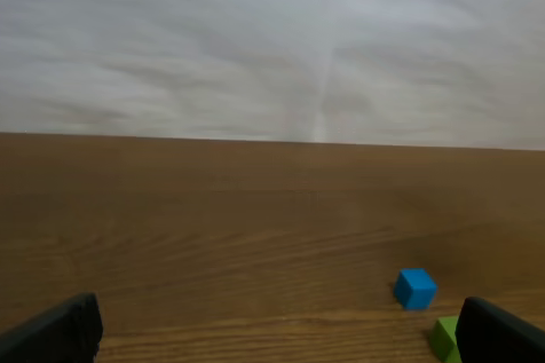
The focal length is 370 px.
**Sideways, where's the cubes compared to the fingertips (millimeters)? Number only. Use signs: + is right.**
120

**Forward distance along the tool axis, fingertips to the cubes (millimeters)? Number only.**
206

